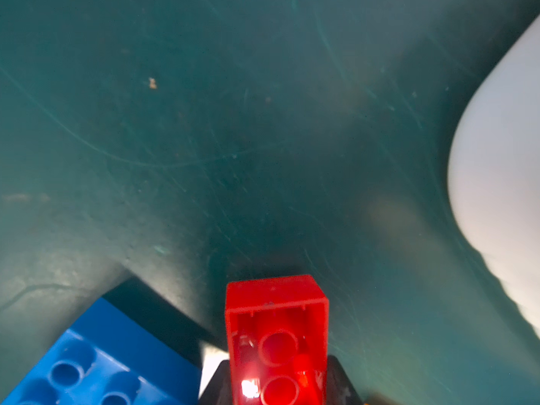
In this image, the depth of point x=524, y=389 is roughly 0.13 m.
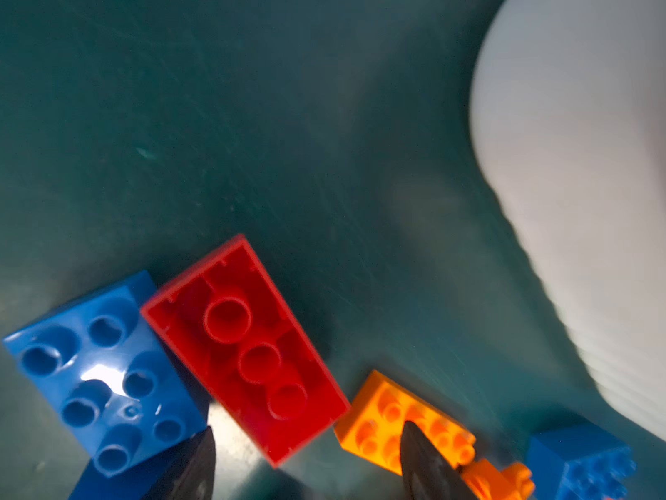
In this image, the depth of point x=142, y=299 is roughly 0.07 m.
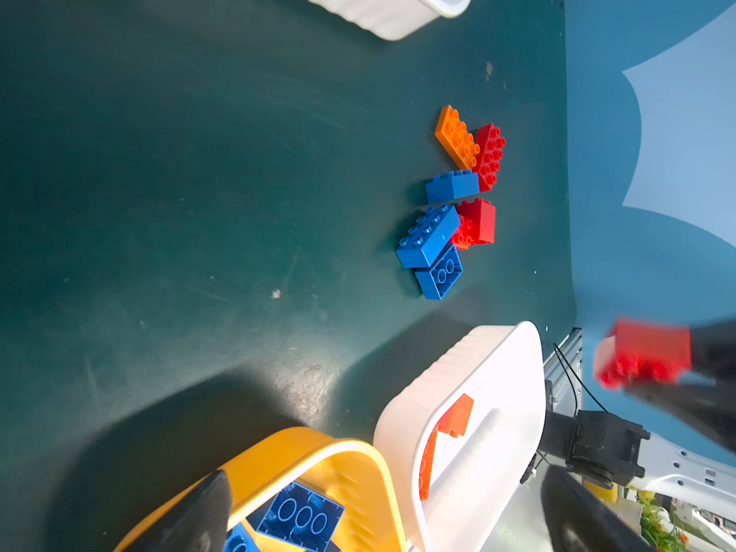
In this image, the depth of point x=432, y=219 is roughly 0.29 m.
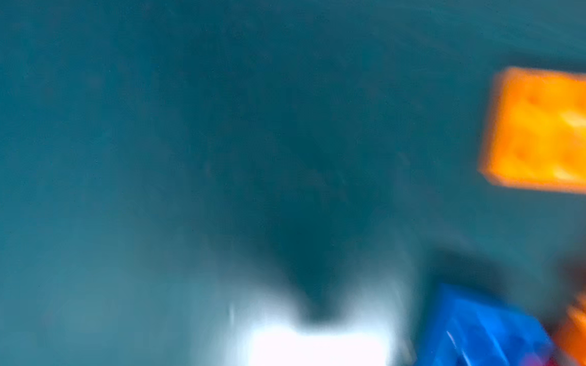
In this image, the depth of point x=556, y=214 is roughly 0.13 m.
